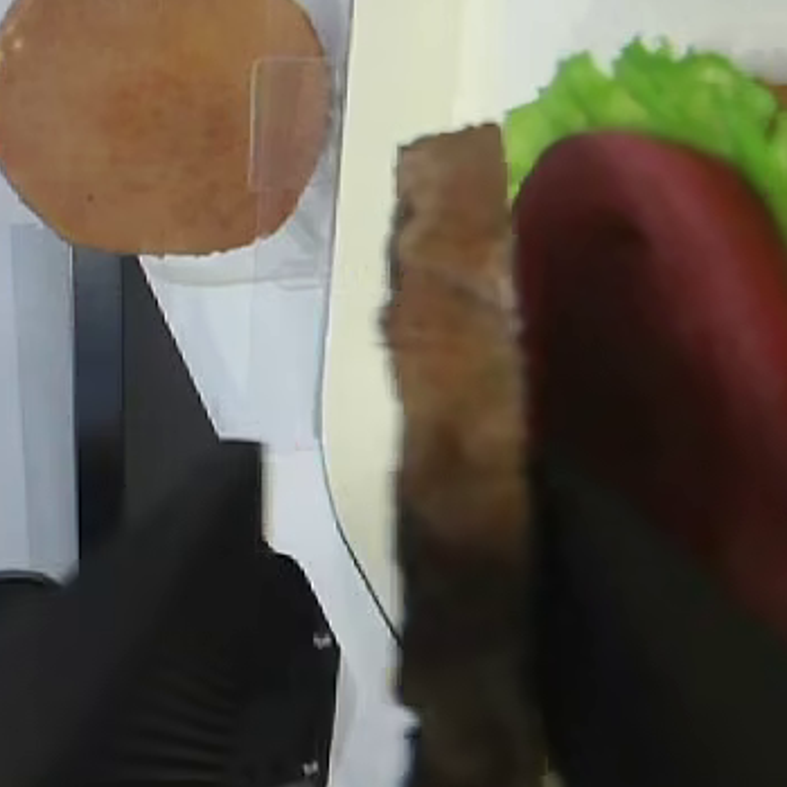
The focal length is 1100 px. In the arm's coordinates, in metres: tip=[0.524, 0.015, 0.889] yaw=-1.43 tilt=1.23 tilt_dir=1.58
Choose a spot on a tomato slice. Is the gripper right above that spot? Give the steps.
Tomato slice: at (686, 377)
Spot straight below the gripper: (695, 453)
Offset right in the picture ≈ -0.002 m
Offset up in the picture ≈ 0.009 m
Picture right, in the arm's axes = (cos(yaw), sin(yaw)) = (cos(-1.43), sin(-1.43)) = (0.140, -0.990)
Picture up, in the arm's axes = (-sin(yaw), cos(yaw)) = (0.990, 0.140)
Move = offset right * picture right + offset up * picture up = -0.002 * (0.140, -0.990) + 0.009 * (0.990, 0.140) = (0.009, 0.003) m
Target = tip + move = (0.524, 0.015) + (0.009, 0.003) = (0.533, 0.018) m
Length of the move = sqrt(0.009^2 + 0.003^2) = 0.009 m
Lined up (within 0.02 m)? 0.009 < 0.02, so yes
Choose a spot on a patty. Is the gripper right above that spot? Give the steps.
Patty: at (461, 513)
Spot straight below the gripper: (695, 453)
Offset right in the picture ≈ 0.018 m, ignoring height (the point only appears left of the landing spot because of the viewpoint)
Offset up in the picture ≈ 0.008 m, ignoring height (the point only appears below the landing spot because of the viewpoint)
Picture right, in the arm's axes = (cos(yaw), sin(yaw)) = (cos(-1.43), sin(-1.43)) = (0.140, -0.990)
Picture up, in the arm's axes = (-sin(yaw), cos(yaw)) = (0.990, 0.140)
Move = offset right * picture right + offset up * picture up = 0.018 * (0.140, -0.990) + 0.008 * (0.990, 0.140) = (0.010, -0.017) m
Target = tip + move = (0.524, 0.015) + (0.010, -0.017) = (0.534, -0.002) m
Length of the move = sqrt(0.010^2 + (-0.017)^2) = 0.01972 m
Lined up (within 0.02 m)? 0.01972 < 0.02, so yes
